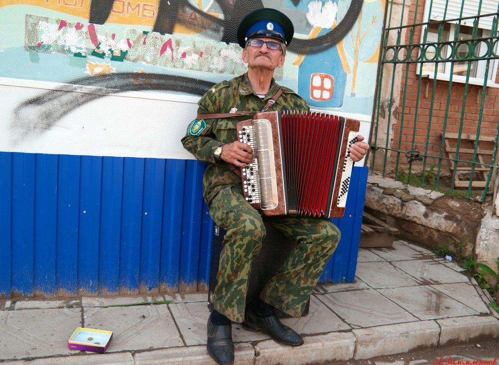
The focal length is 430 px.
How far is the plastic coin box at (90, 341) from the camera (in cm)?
236.7
